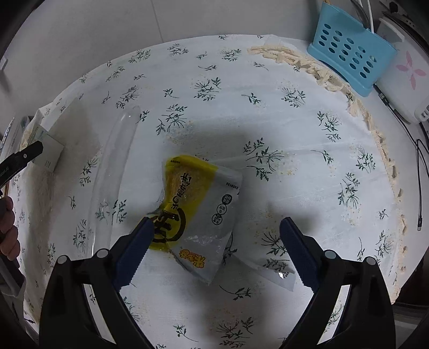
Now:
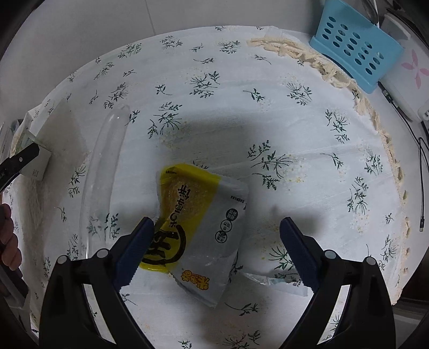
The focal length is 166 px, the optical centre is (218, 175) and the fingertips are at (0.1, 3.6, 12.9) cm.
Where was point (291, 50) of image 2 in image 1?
[288, 57]
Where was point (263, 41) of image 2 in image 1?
[262, 49]
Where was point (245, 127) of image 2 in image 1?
[242, 126]
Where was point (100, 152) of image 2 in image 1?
[112, 147]
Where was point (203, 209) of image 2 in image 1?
[202, 194]
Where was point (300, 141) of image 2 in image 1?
[293, 139]
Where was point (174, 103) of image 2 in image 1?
[180, 105]
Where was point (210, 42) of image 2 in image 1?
[214, 50]
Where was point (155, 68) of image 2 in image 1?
[163, 73]
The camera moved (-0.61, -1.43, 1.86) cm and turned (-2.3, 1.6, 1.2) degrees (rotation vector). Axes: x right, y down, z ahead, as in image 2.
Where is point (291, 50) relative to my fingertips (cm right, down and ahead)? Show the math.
In image 1: (288, 57)
Lens distortion: too large to triangulate
Depth: about 18.3 cm
Right of the camera: about 11.3 cm
Down from the camera: about -19.3 cm
From the fingertips = (right, down, depth) - fingertips = (11.3, -19.3, 18.3) - (0.1, 3.6, 12.9) = (11.2, -22.9, 5.4) cm
Between the fingers? no
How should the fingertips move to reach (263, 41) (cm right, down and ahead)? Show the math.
In image 1: (262, 49)
Lens distortion: too large to triangulate
Depth: about 19.0 cm
Right of the camera: about 7.0 cm
Down from the camera: about -21.0 cm
From the fingertips = (right, down, depth) - fingertips = (7.0, -21.0, 19.0) - (0.1, 3.6, 12.9) = (6.9, -24.6, 6.1) cm
Between the fingers? no
